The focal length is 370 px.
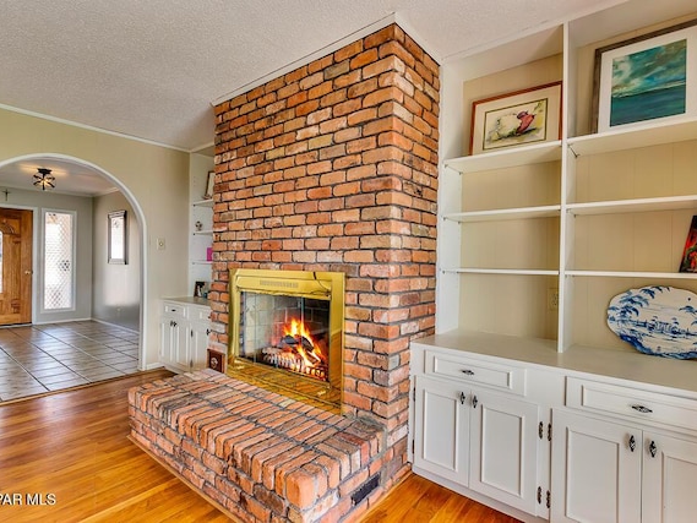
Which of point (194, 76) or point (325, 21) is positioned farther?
point (194, 76)

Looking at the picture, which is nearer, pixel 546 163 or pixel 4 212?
pixel 546 163

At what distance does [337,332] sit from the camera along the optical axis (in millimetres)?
2144

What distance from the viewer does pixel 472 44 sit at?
2.14 metres

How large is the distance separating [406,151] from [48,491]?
2.58 m

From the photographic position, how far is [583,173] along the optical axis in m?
2.07

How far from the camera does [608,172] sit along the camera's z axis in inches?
78.7

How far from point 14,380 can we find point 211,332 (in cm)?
224

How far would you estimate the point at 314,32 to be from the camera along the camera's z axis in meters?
2.06

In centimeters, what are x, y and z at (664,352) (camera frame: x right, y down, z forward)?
(156, 45, 179)

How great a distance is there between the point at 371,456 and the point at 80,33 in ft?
9.04

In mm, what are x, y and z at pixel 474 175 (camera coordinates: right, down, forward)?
(842, -570, 2468)

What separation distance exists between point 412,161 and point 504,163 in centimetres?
63

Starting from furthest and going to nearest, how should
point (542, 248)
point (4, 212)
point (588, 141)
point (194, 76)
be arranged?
point (4, 212)
point (194, 76)
point (542, 248)
point (588, 141)

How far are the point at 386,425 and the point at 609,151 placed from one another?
1892 mm

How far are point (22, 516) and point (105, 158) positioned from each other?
9.90ft

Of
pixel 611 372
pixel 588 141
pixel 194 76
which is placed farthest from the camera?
pixel 194 76

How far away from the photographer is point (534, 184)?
7.34 ft

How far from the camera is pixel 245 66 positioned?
2461mm

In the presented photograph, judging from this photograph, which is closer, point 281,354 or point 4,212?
point 281,354

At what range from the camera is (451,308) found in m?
2.43

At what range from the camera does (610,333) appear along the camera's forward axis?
6.50 feet

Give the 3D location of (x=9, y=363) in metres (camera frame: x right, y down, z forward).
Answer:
(-3.72, 1.12, 4.24)
